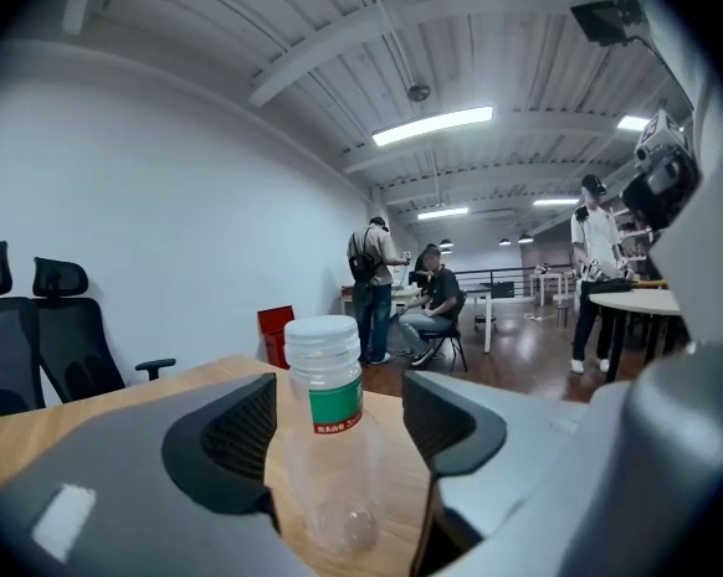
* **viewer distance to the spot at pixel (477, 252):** 4.0 meters
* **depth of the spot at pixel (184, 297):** 0.8 meters
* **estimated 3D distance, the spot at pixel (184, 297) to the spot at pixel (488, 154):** 3.8 meters
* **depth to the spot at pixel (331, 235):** 2.1 meters
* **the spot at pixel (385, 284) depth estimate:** 1.8 meters
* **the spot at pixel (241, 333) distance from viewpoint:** 1.1 meters
